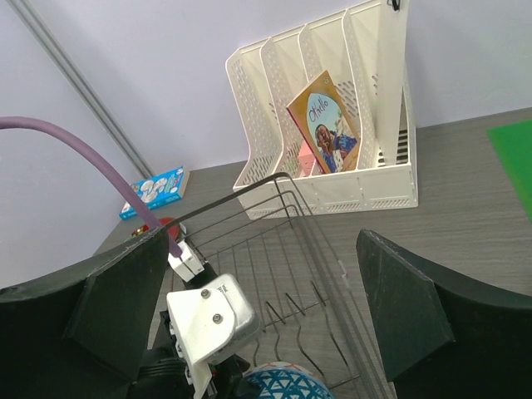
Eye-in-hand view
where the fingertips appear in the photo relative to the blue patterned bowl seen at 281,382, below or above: above
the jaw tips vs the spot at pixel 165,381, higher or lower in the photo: higher
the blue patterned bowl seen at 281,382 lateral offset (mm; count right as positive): 15
